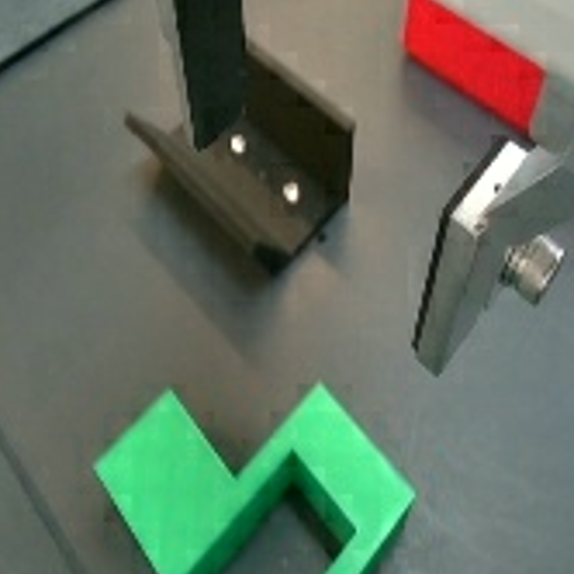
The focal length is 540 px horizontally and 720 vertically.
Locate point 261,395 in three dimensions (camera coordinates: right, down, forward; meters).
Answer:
(-0.014, 0.046, 0.298)

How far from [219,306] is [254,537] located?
10.9 cm

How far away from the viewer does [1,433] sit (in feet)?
0.956

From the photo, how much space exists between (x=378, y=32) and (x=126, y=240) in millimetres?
242

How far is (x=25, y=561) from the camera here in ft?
0.783

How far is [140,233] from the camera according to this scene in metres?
0.355

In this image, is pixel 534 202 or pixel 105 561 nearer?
pixel 534 202

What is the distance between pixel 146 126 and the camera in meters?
0.353

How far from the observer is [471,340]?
31.1 centimetres

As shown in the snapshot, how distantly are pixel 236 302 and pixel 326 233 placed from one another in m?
0.069

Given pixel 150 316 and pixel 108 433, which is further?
pixel 150 316

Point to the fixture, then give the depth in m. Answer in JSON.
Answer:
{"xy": [250, 160], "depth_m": 0.374}

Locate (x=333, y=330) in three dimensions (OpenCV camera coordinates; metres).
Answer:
(0.027, 0.019, 0.316)

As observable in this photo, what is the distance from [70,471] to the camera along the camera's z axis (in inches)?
11.02

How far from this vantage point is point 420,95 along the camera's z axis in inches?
16.17

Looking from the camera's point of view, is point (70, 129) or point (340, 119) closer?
point (340, 119)

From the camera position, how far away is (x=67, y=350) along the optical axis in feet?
1.032
